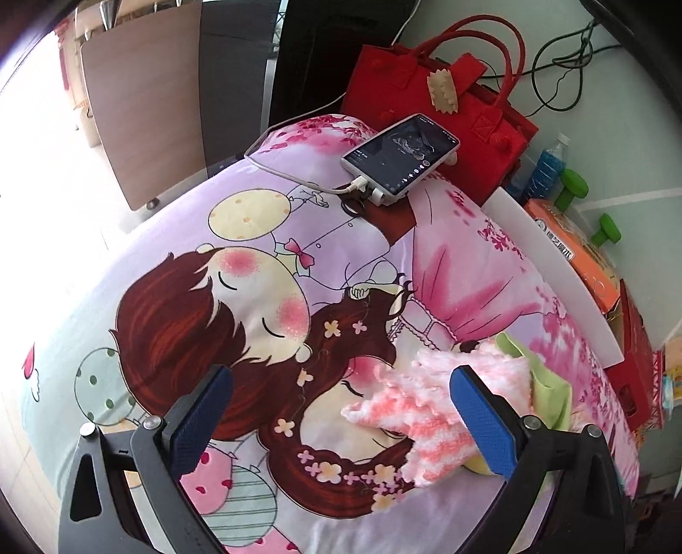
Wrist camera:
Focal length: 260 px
Can you see whether pixel x=266, y=338 or pixel x=174, y=168 is farther from the camera? pixel x=174, y=168
What's the depth to pixel x=453, y=475? I need it in m. Roughly is fine. approximately 0.16 m
Find the depth of pixel x=407, y=315. I need it in m. Roughly is fine. approximately 0.21 m
Seen from the camera, which is farther off, pixel x=320, y=102 or pixel x=454, y=268? pixel x=320, y=102
